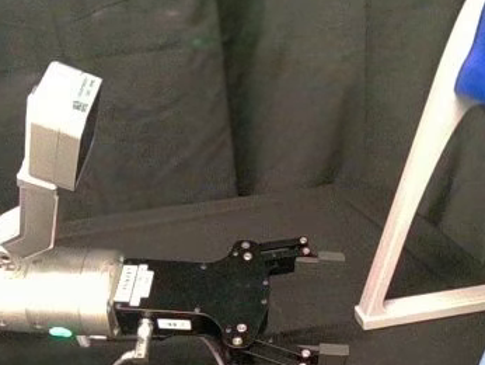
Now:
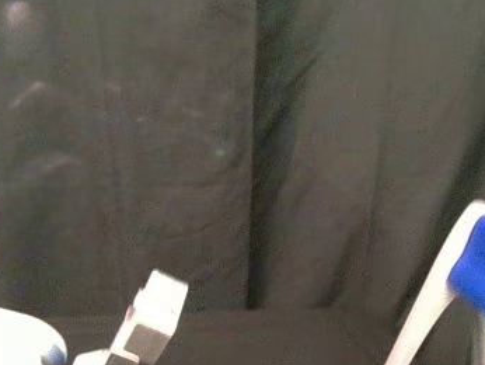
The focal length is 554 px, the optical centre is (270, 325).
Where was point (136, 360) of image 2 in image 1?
[51, 187]
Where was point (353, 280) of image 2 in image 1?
[354, 148]
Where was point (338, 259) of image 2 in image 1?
[333, 125]
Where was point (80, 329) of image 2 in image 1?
hidden
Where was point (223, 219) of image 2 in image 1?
[195, 89]
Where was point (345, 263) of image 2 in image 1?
[342, 129]
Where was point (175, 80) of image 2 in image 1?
out of view
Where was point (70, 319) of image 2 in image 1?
hidden
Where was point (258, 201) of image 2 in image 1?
[233, 63]
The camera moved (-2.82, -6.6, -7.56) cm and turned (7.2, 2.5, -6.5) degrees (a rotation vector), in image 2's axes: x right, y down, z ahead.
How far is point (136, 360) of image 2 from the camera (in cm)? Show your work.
Match in image 1: (51, 187)
Lens distortion: small
Without the rotation = (51, 187) rotated by (-7.2, -2.5, 6.5) degrees = (42, 232)
Disparity in y = 232 − 360 = -128 px
Pixels from centre = 232 − 325 = -93 px
Depth = (focal length × move down − pixels from centre × move ahead) / disparity = (554 × (-6.6) − (-93) × (-7.56)) / (-128) = (-3656.4 − 703.08) / (-128) = -4359.48 / (-128) = 34.1 cm
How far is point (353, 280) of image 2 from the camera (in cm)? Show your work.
Match in image 1: (354, 148)
Lens distortion: small
Without the rotation = (354, 148) rotated by (-7.2, -2.5, 6.5) degrees = (342, 232)
Disparity in y = 232 − 280 = -48 px
Pixels from centre = 232 − 325 = -93 px
Depth = (focal length × move down − pixels from centre × move ahead) / disparity = (554 × (-6.6) − (-93) × (-7.56)) / (-48) = (-3656.4 − 703.08) / (-48) = -4359.48 / (-48) = 90.8 cm
